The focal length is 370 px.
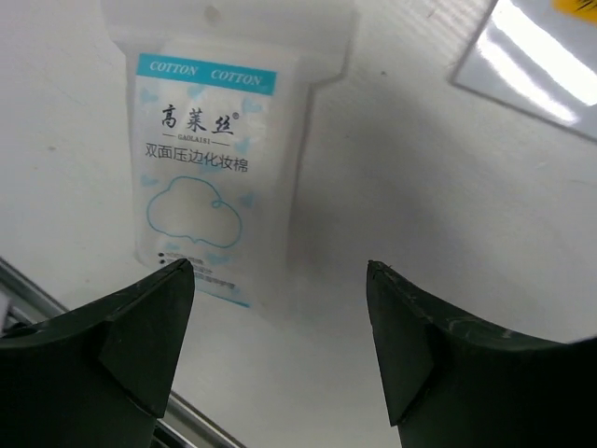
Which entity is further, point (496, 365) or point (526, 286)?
point (526, 286)

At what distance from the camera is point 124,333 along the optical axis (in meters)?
0.089

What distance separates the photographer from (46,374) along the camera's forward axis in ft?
0.201

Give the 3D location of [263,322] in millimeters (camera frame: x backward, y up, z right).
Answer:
(-250, -65, -19)

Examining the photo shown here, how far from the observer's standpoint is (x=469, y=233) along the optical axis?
0.187 metres

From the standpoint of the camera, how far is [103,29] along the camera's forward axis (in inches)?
7.84

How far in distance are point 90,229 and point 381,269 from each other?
0.724ft

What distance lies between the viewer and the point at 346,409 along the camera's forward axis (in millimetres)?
260

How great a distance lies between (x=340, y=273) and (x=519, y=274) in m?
0.094

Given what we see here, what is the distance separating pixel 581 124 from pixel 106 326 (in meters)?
0.190

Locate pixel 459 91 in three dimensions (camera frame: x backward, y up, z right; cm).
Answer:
(-16.3, 6.1, 7.5)

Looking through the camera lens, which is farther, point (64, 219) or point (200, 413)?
point (200, 413)

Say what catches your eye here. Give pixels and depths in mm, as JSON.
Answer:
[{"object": "table", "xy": [420, 187], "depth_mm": 185}]

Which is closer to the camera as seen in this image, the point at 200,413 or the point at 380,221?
the point at 380,221

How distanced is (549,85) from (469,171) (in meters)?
0.046

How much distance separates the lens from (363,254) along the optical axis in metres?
0.209

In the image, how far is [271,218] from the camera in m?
0.216

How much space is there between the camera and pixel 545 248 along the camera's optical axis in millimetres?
179
